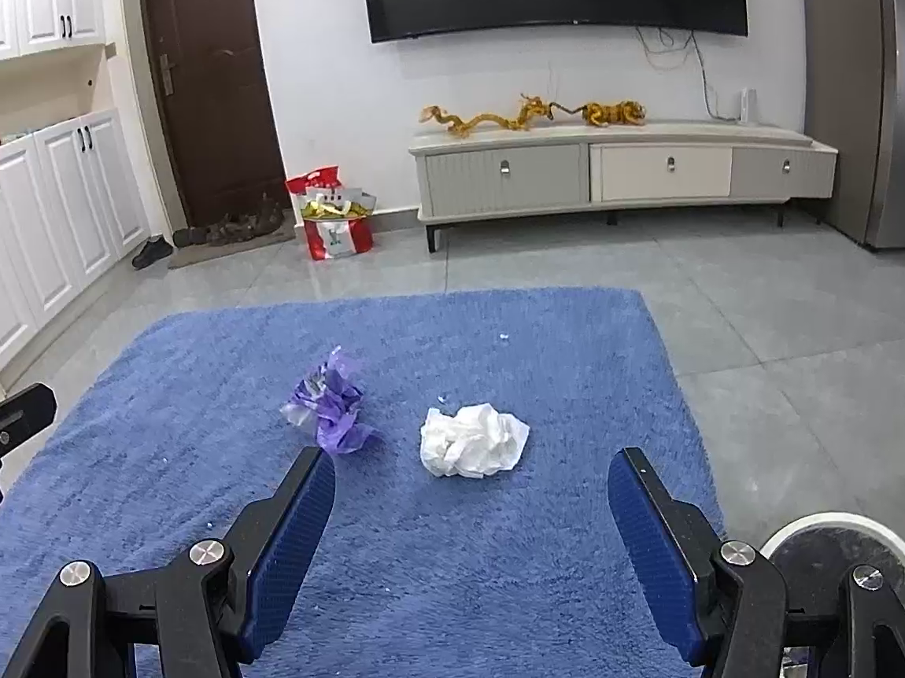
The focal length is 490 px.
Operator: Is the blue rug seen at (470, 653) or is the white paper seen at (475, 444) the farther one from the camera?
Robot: Of the blue rug seen at (470, 653) and the white paper seen at (475, 444), the one with the larger depth is the white paper.
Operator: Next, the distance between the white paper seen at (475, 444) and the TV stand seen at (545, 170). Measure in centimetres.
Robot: As the crow flies, the white paper seen at (475, 444) to the TV stand seen at (545, 170) is 153.1 centimetres.
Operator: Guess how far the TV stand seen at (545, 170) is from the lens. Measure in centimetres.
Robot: The distance between the lens and the TV stand seen at (545, 170) is 165.7 centimetres.
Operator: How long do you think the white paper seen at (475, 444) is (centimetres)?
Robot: Measured end to end, the white paper seen at (475, 444) is approximately 6.8 centimetres.
